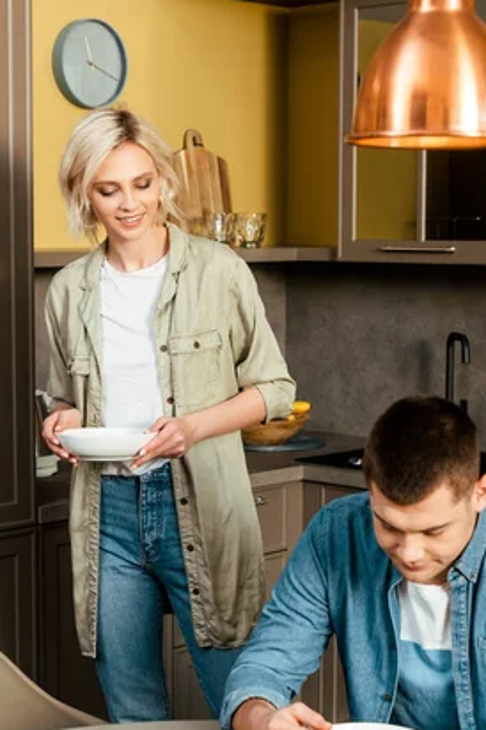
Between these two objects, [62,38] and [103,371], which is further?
[62,38]

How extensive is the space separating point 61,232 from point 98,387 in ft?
4.39

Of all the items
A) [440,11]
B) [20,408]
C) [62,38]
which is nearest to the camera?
[440,11]

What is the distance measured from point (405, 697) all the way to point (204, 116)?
2770 mm

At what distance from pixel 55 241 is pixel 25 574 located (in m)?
1.11

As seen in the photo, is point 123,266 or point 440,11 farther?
point 123,266

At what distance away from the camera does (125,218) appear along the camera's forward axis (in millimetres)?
2950

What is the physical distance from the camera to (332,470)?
408 cm

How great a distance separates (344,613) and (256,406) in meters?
0.91

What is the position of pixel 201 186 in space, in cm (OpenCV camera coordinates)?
(-12, -51, 443)

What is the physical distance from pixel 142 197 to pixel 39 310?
1384mm

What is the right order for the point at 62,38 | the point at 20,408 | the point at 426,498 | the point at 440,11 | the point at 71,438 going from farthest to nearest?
the point at 62,38, the point at 20,408, the point at 71,438, the point at 426,498, the point at 440,11

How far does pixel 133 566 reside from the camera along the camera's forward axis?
9.97 ft

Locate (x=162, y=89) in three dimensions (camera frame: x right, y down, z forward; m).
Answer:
(-0.24, -0.81, 4.52)

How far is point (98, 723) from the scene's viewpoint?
2390 millimetres

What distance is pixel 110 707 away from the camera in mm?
3083

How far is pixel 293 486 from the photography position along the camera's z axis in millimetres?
4154

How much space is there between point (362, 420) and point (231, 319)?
5.73 feet

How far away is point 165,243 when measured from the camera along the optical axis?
10.1ft

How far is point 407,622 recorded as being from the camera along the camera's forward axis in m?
2.17

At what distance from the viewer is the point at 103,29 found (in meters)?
4.32

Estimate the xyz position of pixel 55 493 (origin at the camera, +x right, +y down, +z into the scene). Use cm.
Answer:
(-45, 31, 367)

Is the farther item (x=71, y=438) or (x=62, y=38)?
(x=62, y=38)
